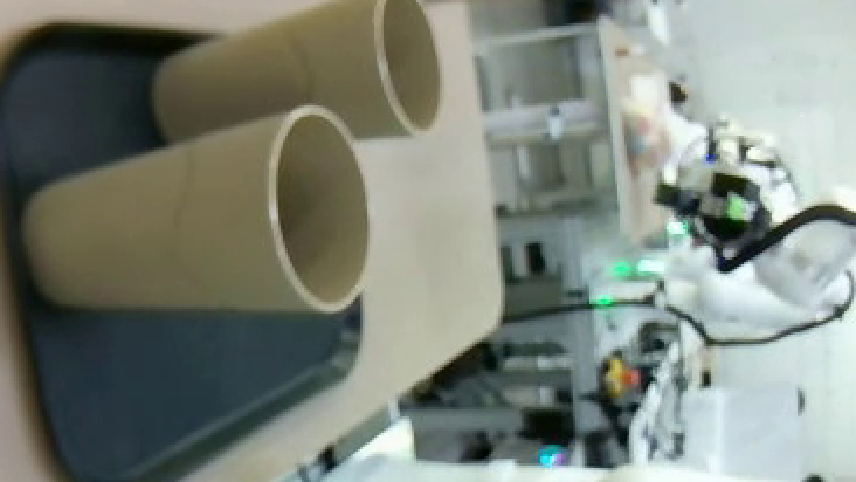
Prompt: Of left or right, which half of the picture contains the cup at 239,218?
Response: left

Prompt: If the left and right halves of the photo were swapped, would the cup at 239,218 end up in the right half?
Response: yes

